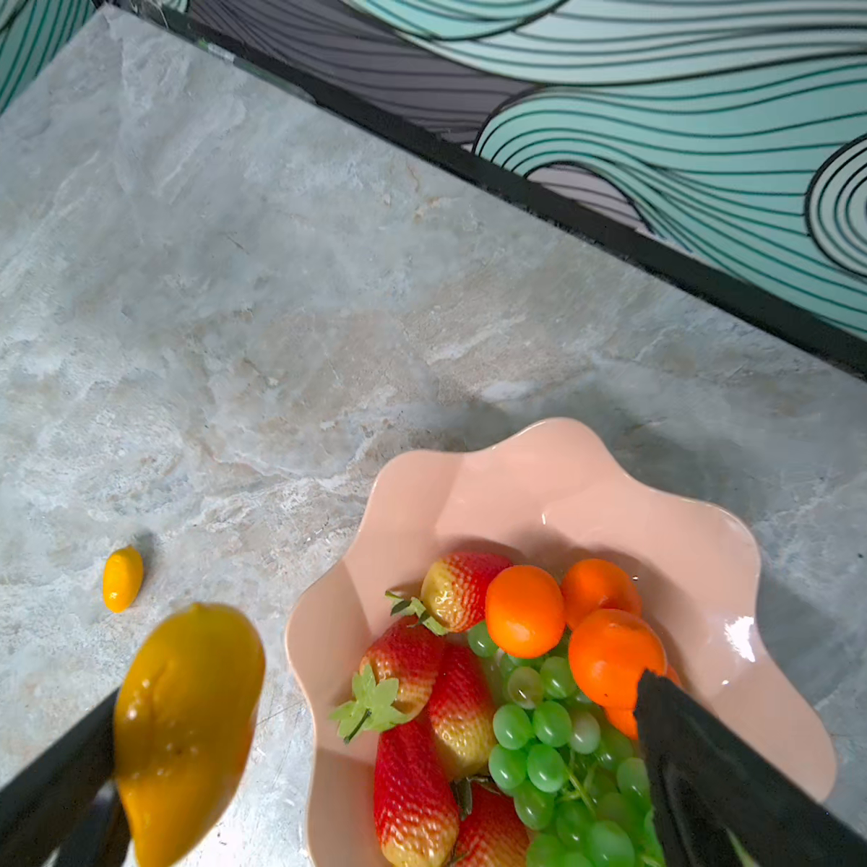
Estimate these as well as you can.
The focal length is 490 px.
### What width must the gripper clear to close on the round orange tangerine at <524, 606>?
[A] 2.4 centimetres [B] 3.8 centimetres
[B] 3.8 centimetres

